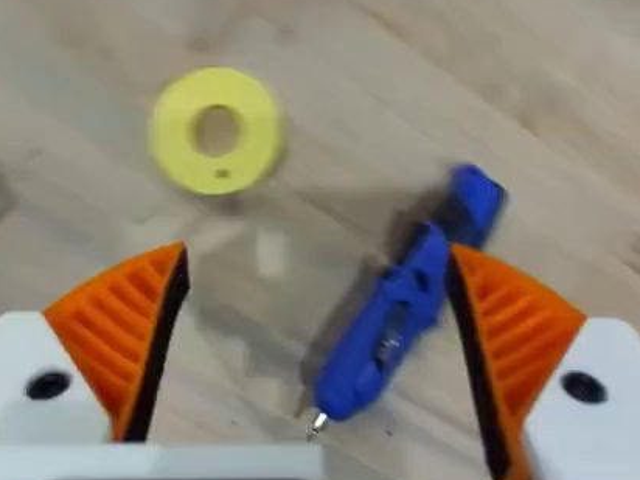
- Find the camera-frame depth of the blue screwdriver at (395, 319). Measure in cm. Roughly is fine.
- The camera is 39 cm from the blue screwdriver at (395, 319).
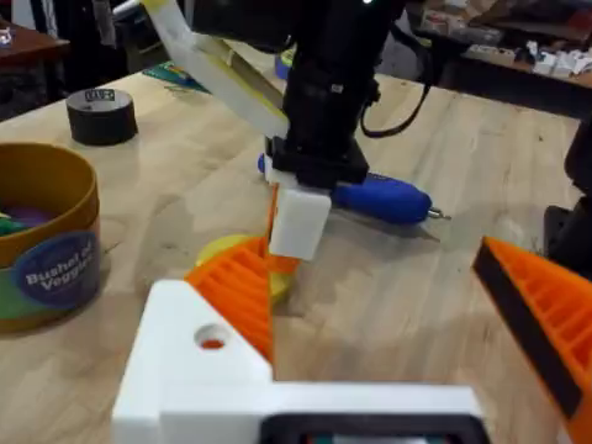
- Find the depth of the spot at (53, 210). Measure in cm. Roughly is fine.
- The camera is 39 cm from the spot at (53, 210).
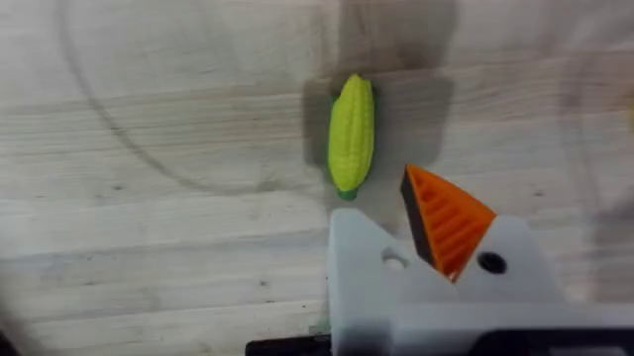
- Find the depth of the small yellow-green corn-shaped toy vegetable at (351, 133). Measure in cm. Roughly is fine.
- The camera is 25 cm from the small yellow-green corn-shaped toy vegetable at (351, 133).
